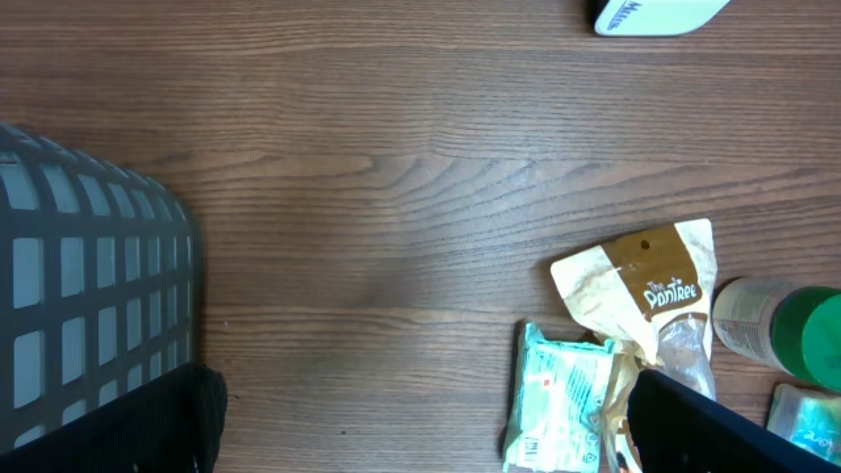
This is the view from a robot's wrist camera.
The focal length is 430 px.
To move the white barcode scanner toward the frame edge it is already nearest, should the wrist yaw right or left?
left
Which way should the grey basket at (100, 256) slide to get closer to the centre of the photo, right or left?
right
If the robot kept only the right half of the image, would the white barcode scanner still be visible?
yes
